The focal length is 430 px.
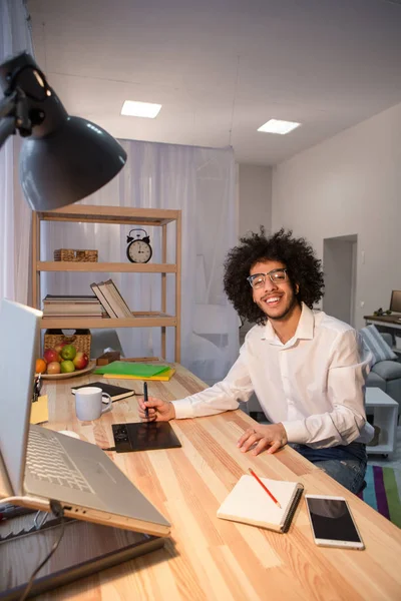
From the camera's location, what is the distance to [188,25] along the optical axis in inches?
125

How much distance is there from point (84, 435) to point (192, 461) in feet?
1.13

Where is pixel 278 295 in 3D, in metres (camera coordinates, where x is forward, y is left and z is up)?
(1.56, -0.28, 0.02)

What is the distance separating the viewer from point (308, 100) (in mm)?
4547

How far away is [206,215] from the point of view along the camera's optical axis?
442cm

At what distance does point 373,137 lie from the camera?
504 centimetres

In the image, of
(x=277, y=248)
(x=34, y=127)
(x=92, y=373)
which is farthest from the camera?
(x=92, y=373)

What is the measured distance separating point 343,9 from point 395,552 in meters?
3.41

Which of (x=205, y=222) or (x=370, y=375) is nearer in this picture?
(x=370, y=375)

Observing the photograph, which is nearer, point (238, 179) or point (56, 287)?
point (56, 287)

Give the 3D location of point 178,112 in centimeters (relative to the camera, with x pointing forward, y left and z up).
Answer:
(482, 24, 209)

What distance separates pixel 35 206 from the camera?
2.20ft

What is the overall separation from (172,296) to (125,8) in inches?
93.2

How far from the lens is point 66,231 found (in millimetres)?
3971

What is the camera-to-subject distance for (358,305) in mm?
5488

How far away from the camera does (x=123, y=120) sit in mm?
5031

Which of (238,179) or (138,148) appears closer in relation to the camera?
(138,148)

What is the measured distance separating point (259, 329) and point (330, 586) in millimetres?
1069

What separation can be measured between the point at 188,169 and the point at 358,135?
7.82ft

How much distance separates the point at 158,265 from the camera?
2.40 meters

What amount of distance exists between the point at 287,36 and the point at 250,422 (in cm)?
317

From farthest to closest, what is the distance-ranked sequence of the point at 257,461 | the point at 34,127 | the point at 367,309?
1. the point at 367,309
2. the point at 257,461
3. the point at 34,127

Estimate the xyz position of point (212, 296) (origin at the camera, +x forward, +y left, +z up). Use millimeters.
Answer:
(4480, -119, 36)
